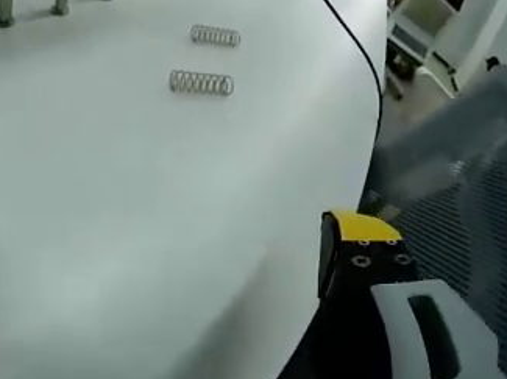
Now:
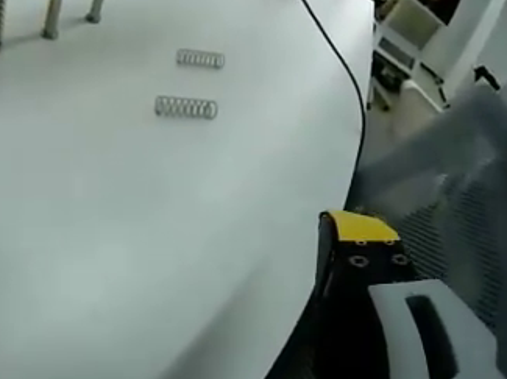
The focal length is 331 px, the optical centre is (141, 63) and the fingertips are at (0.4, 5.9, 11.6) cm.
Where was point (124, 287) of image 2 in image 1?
[133, 273]
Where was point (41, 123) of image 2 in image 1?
[51, 99]
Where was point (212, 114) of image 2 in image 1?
[228, 90]
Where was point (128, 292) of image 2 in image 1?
[137, 278]
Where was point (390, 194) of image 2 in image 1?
[407, 179]
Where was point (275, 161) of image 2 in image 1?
[293, 139]
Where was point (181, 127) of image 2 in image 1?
[196, 103]
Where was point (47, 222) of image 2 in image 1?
[54, 202]
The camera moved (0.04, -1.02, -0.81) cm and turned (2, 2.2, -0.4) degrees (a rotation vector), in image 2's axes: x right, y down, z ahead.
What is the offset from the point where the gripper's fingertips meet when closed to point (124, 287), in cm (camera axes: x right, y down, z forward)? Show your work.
Same point in image 1: (133, 273)
Lens distortion: too large to triangulate
Depth by eye ≈ 14.3 cm
Right of the camera ≈ -0.9 cm
Down from the camera ≈ 11.7 cm
From the fingertips = (right, down, depth) − fingertips = (-0.9, 11.7, 14.3) − (0.4, 5.9, 11.6) = (-1.3, 5.8, 2.7) cm
Between the fingers? no
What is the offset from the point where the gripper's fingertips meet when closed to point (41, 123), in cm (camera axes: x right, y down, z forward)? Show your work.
Same point in image 1: (51, 99)
Lens distortion: too large to triangulate
Depth by eye ≈ 21.8 cm
Right of the camera ≈ -6.9 cm
Down from the camera ≈ 4.2 cm
From the fingertips = (right, down, depth) − fingertips = (-6.9, 4.2, 21.8) − (0.4, 5.9, 11.6) = (-7.3, -1.7, 10.2) cm
Between the fingers? no
